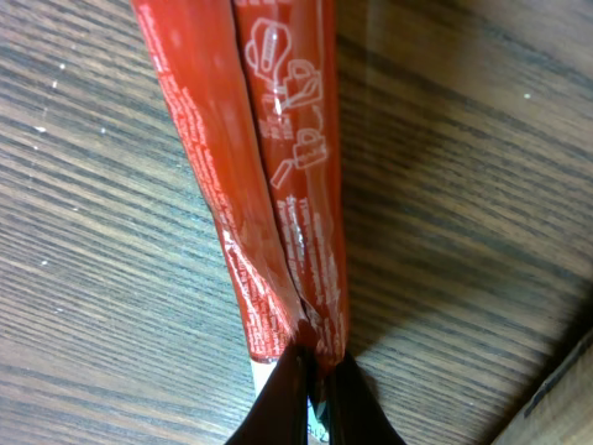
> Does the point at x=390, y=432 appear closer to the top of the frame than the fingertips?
No.
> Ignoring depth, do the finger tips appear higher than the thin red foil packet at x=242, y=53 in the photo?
No.
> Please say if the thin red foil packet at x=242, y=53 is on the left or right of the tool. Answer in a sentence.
Relative to the end effector, the thin red foil packet at x=242, y=53 falls on the left.
